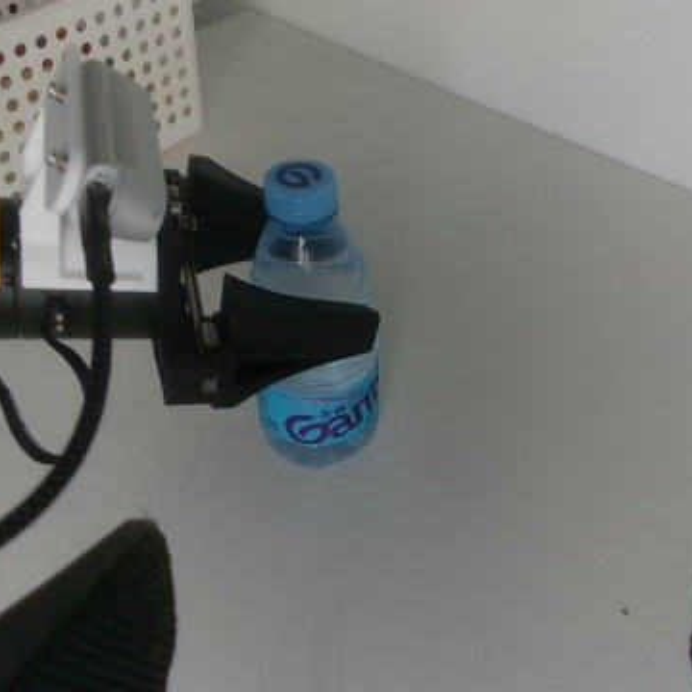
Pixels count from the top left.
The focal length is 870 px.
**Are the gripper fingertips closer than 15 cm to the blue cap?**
no

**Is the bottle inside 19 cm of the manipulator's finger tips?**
no

